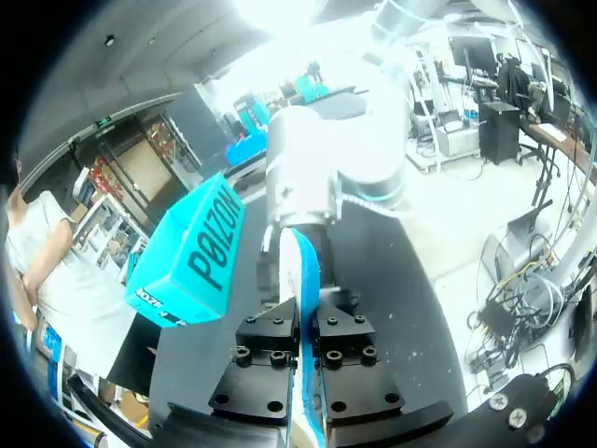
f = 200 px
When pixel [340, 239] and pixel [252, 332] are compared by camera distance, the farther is pixel [340, 239].
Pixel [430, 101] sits 1.430 metres from the camera.
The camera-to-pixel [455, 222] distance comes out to 1.029 metres.
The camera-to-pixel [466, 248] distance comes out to 0.878 metres.
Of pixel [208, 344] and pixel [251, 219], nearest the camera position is pixel [208, 344].
